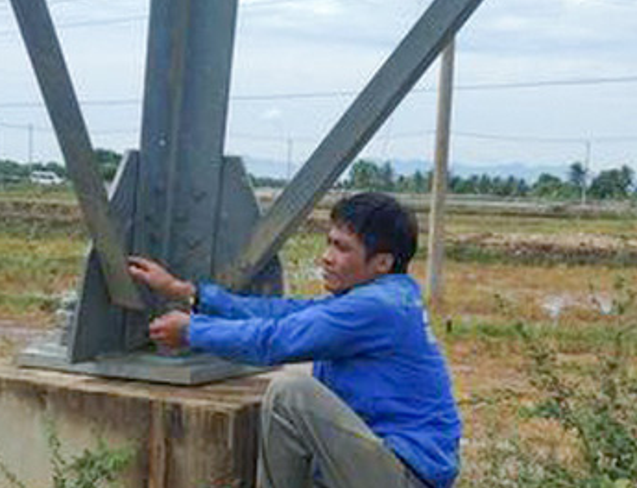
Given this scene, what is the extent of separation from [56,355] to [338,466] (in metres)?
1.30

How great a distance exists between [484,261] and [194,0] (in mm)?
26923

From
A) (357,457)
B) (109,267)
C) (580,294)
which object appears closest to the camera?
(357,457)

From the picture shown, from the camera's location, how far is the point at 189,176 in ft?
14.6

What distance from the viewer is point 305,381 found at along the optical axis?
3593 millimetres

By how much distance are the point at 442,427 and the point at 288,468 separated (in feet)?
1.50

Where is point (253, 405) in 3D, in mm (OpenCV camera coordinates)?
(-201, 503, 4055)

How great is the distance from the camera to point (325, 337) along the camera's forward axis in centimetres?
361

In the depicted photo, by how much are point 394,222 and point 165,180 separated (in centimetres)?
100

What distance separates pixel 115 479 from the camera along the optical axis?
4031 mm

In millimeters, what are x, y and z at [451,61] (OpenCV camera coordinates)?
(2046, -2803, 20596)

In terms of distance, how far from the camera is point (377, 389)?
3.73 m

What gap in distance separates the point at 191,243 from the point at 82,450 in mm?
823

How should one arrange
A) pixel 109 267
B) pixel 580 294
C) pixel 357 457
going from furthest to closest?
pixel 580 294 > pixel 109 267 > pixel 357 457

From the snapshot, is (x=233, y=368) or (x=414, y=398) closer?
(x=414, y=398)

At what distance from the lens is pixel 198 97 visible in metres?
4.39

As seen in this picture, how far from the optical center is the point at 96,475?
367 cm

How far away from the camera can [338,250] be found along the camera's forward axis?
3.80 m

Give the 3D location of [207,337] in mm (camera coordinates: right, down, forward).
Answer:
(-316, 265, 3714)

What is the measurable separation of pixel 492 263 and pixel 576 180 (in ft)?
98.6

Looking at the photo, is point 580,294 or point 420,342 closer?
point 420,342

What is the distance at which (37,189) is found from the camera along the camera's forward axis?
56755 mm

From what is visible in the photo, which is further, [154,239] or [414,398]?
[154,239]
